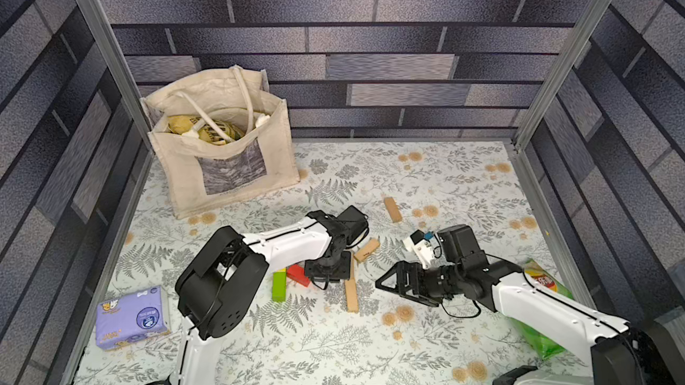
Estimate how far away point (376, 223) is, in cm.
104.5
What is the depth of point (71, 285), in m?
0.872
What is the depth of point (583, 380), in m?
0.540
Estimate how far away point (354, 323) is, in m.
0.874
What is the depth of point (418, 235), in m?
0.835
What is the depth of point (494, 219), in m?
1.053
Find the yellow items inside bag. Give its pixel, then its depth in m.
(179, 125), 0.923 m
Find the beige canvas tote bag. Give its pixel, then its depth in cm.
(219, 136), 91.5 cm
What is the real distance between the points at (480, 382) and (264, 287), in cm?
50.9
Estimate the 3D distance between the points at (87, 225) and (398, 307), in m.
0.767
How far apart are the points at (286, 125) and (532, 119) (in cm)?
77.5
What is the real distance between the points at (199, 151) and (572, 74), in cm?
98.6
